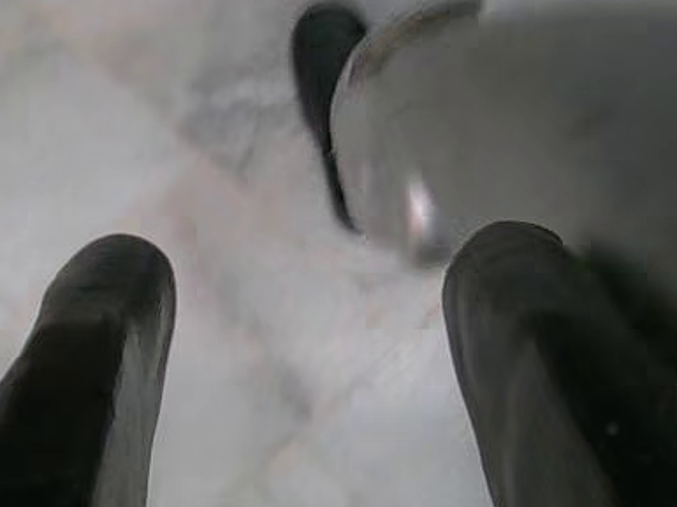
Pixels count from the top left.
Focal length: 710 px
Checking: how far is the spot at pixel (115, 182) from my camera right now? Report lengths in meters. No need to be exact. Tell me briefly.
Looking through the camera, the spot at pixel (115, 182) is about 0.58m away.

Checking: how far is the spot at pixel (280, 222) from my camera right now? Report lengths in meters. No need to be exact. Tell me briefly.
Looking through the camera, the spot at pixel (280, 222) is about 0.60m away.

Checking: how far is the spot at pixel (254, 219) from my camera right now? Report lengths in meters. No need to be exact. Tell me briefly.
Looking through the camera, the spot at pixel (254, 219) is about 0.60m away.

